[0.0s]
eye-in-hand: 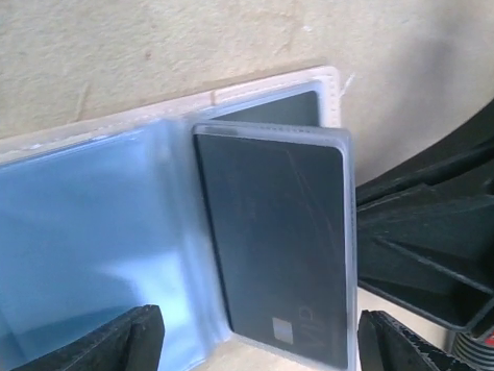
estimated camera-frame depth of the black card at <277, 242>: 0.152 m
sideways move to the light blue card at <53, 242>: 0.064 m left
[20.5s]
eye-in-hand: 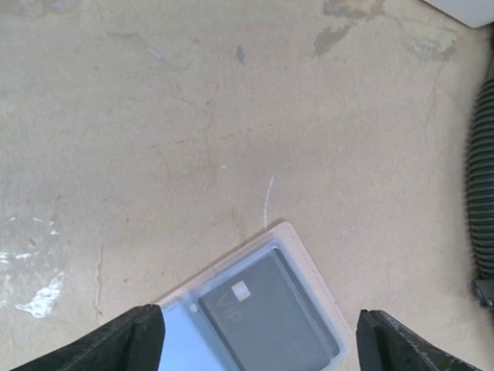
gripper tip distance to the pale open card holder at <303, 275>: 0.159 m
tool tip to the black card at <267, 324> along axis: 0.075 m
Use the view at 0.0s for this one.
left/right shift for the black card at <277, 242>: 0.006 m right
